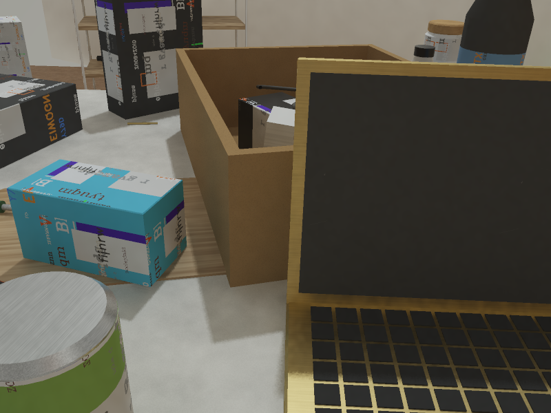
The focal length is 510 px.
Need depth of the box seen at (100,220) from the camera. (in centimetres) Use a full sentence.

The distance from the camera to the box seen at (100,220) is 40.4 cm.

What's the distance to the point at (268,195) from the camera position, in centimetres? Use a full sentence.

Measured from the camera, the point at (268,195) is 39.6 cm away.

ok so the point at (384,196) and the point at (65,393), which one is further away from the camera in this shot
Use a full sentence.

In this photo, of the point at (384,196) and the point at (65,393), the more distant one is the point at (384,196).

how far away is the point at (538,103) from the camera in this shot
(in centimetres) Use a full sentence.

In camera coordinates, the point at (538,103) has a depth of 34.0 cm.

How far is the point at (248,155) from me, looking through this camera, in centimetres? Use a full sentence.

The point at (248,155) lies at roughly 37.6 cm from the camera.

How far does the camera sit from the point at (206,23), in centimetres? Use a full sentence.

Relative to the camera, the point at (206,23) sits at a depth of 231.7 cm.

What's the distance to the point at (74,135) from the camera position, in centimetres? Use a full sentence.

The point at (74,135) sits 73.4 cm from the camera.

